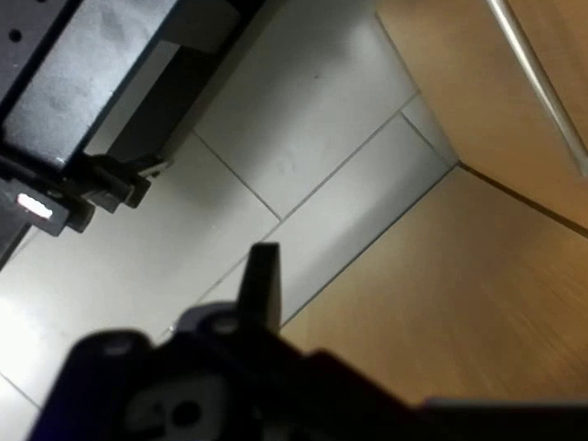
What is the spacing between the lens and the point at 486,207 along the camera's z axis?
90.8 cm

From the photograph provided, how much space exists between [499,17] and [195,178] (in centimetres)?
100.8

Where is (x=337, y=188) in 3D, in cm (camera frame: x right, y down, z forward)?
(9.5, -6.9, 129.5)

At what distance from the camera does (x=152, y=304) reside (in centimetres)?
136.2

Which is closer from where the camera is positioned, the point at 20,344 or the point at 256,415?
the point at 256,415

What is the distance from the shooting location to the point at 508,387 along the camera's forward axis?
1.636ft

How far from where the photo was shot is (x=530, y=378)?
1.591ft

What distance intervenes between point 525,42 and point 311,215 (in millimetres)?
963

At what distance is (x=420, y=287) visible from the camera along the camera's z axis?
2.800 ft

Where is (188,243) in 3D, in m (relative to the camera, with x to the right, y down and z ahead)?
(-0.228, 0.049, 1.332)

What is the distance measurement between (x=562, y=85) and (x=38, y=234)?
1.185 meters

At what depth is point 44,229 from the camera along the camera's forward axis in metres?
0.343

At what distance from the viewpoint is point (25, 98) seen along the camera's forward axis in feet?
1.172

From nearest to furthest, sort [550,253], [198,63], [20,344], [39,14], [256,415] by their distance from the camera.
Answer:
[256,415] → [39,14] → [550,253] → [198,63] → [20,344]

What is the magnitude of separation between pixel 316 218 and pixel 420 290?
49.6 cm

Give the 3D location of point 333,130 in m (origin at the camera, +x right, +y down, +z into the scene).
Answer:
(0.085, -0.191, 1.272)

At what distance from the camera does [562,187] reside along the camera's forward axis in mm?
585

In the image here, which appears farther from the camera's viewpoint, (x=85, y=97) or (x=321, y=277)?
(x=321, y=277)

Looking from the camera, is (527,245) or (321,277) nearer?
(527,245)

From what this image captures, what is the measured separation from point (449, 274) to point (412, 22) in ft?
1.147

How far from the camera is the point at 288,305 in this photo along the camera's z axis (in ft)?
4.419

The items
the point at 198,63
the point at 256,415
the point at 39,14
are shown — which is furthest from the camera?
the point at 198,63

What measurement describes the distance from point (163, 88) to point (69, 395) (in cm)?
108.5
